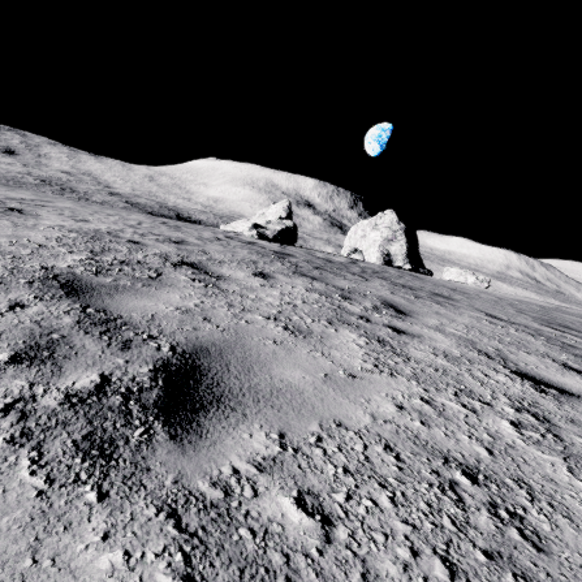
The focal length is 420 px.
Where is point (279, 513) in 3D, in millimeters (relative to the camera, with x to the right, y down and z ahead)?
(-35, 722, 1448)

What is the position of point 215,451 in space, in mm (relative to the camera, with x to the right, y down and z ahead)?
(-288, 612, 1699)

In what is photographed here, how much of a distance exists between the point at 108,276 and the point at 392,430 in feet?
9.59

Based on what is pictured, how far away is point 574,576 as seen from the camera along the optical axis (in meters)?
1.45

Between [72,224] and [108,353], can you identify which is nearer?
[108,353]

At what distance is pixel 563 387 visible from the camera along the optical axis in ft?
12.0

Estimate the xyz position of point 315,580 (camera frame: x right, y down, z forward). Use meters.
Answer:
(0.07, 0.79, 1.23)

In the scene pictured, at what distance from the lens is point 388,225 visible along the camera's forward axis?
36954mm

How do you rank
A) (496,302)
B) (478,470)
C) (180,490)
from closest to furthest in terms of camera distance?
(180,490), (478,470), (496,302)

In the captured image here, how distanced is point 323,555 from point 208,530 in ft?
1.14

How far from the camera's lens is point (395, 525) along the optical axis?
1516mm

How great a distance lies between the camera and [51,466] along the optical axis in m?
1.42

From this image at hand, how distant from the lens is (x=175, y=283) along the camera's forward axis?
14.2 ft

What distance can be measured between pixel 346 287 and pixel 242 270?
1653 mm

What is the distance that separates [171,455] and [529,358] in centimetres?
414

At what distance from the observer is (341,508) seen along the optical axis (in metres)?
1.54

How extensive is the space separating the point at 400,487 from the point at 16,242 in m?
4.26

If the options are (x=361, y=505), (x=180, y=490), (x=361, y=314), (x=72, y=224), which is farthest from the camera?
(x=72, y=224)

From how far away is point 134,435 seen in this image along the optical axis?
1676 mm

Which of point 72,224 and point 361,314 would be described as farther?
point 72,224

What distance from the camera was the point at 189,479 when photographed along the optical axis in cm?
151

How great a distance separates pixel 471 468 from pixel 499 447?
376 millimetres

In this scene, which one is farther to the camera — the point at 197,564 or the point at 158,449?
the point at 158,449
